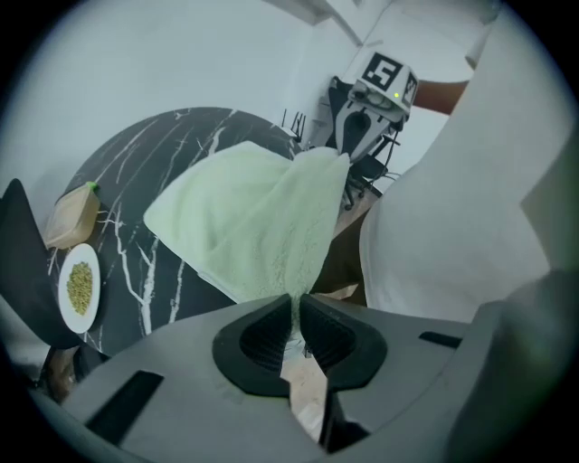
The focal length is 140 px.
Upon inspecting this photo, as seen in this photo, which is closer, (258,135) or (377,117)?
(377,117)

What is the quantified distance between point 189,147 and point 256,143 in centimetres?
17.8

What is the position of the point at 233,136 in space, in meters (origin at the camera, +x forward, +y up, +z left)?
(0.330, 0.271, 0.166)

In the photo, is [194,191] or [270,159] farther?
[270,159]

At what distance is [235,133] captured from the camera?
340 millimetres

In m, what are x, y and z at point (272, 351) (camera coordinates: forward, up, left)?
(0.072, -0.080, 0.012)

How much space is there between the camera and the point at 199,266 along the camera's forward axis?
16.2cm

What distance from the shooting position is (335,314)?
7.3 centimetres

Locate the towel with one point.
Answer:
[250, 212]

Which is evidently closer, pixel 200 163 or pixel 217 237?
pixel 217 237

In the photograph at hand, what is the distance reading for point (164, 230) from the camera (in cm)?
16.7

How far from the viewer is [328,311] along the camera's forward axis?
0.078 m

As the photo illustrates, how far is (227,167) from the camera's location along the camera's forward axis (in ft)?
0.843

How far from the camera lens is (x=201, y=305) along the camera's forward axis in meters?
0.146

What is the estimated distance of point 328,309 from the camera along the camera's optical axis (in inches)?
3.15

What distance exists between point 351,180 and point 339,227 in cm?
65.4

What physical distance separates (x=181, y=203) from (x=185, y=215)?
30 mm
